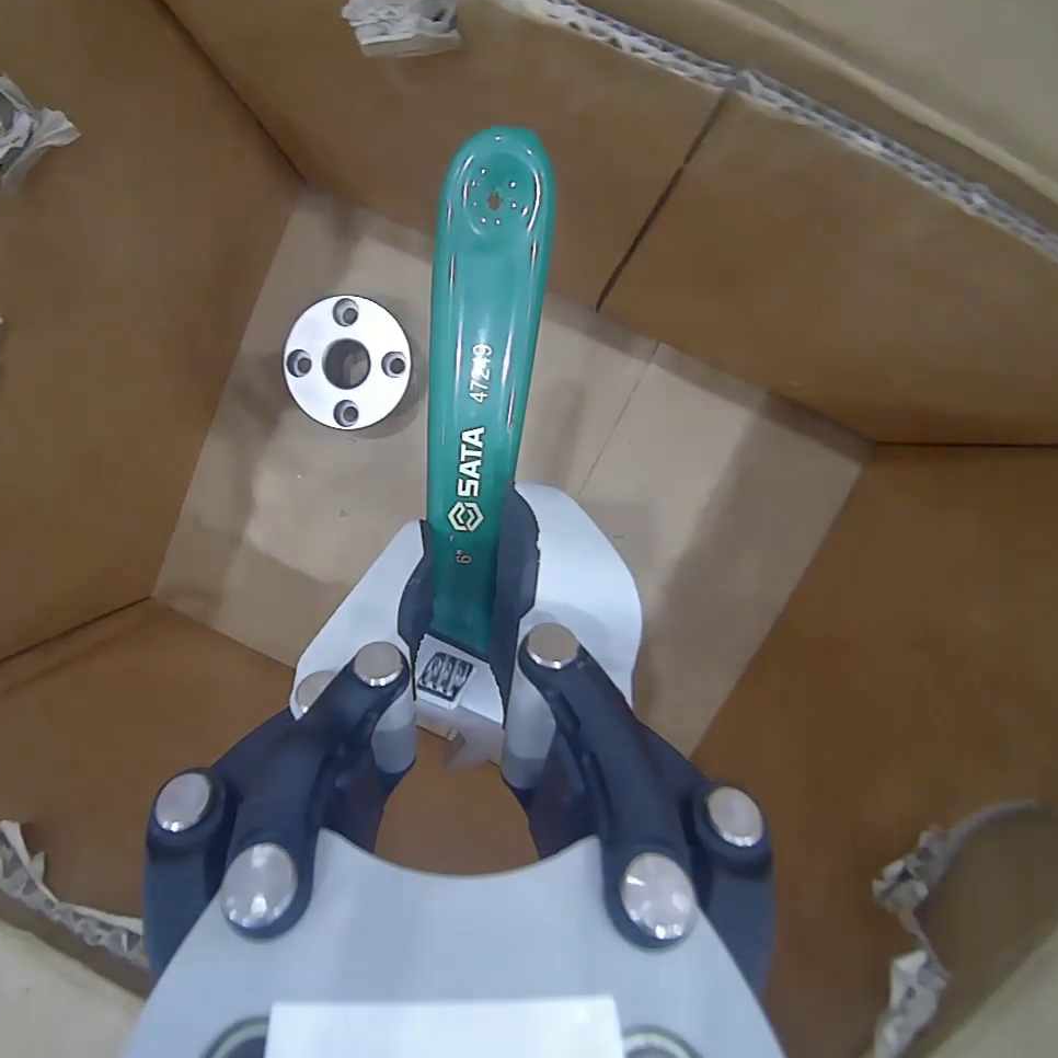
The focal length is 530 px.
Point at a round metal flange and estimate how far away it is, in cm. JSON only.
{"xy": [346, 363], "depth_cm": 23.2}
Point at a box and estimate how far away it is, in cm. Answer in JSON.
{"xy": [89, 531], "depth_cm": 21.6}
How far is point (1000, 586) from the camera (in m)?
0.152
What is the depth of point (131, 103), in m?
0.143
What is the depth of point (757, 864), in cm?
6.3
